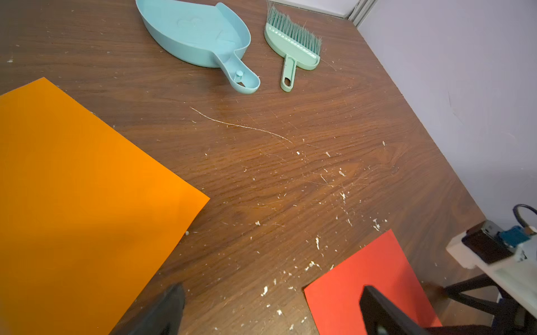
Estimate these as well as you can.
If you stood behind the lens, would the green brush at [292, 43] be on your right compared to the blue dustpan at [200, 31]?
Answer:
yes
If a scanner bar swept this photo starting at its right side, which would it pass over later, the blue dustpan at [200, 31] or the green brush at [292, 43]?
Answer:
the blue dustpan
